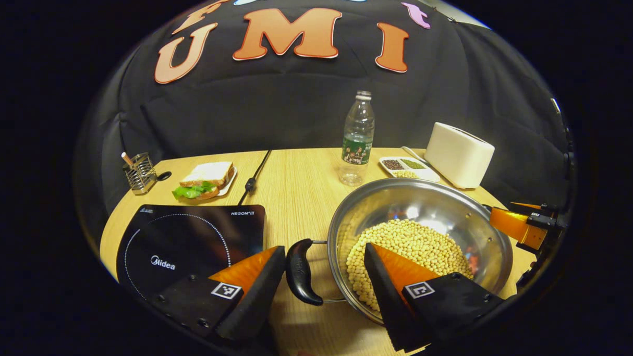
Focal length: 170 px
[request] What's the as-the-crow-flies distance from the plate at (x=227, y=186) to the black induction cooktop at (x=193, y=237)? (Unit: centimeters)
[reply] 19 cm
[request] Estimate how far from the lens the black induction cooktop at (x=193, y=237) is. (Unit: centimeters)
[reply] 16 cm
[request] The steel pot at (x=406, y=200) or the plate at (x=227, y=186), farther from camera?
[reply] the plate
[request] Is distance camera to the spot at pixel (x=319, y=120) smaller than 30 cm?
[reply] no
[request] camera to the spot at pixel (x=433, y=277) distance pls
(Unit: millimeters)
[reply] 72 mm
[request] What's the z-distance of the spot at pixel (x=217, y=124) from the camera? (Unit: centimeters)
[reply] 52 cm
